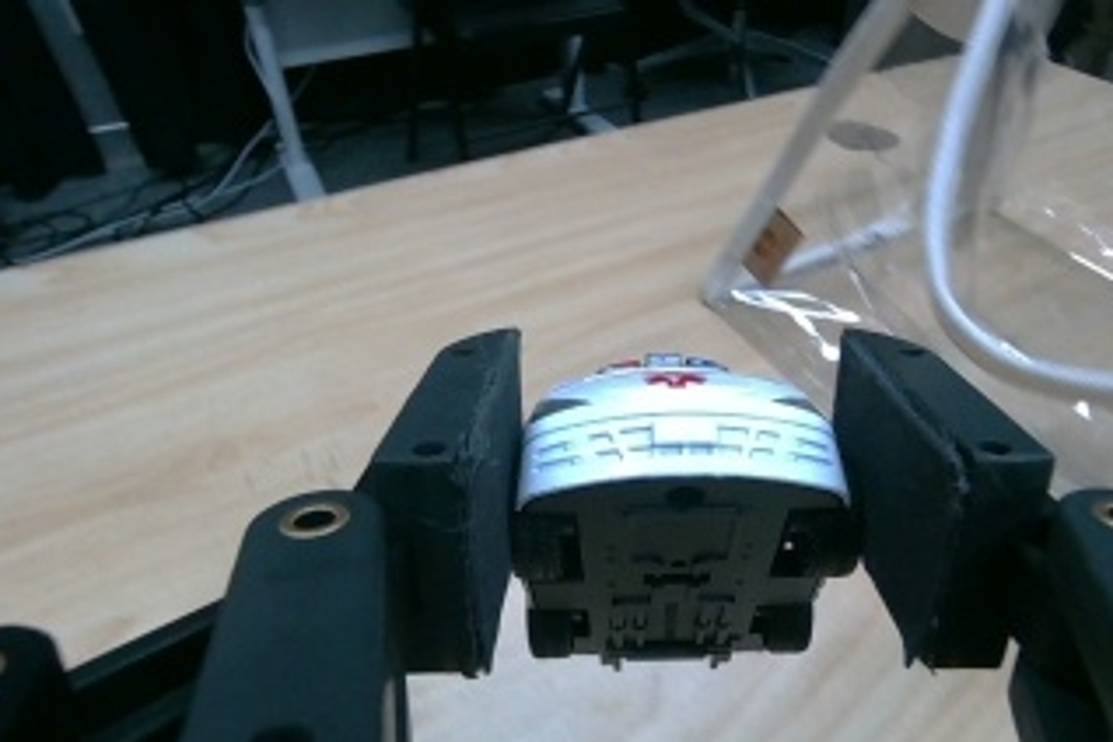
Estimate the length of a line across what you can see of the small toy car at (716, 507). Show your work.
True span: about 4.1 cm
Edges: (517, 514), (846, 503)
Span in the image = sqrt((846 - 517)^2 + (514 - 503)^2) = 329 px
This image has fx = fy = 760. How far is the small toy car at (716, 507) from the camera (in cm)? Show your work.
Distance = focal length * true span / span in the image = 760 * 4.1 / 329 = 9.5 cm
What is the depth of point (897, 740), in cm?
21.0
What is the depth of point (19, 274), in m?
0.373
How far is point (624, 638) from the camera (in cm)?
10.5
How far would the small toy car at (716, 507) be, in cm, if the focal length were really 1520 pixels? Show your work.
Distance = focal length * true span / span in the image = 1520 * 4.1 / 329 = 18.9 cm
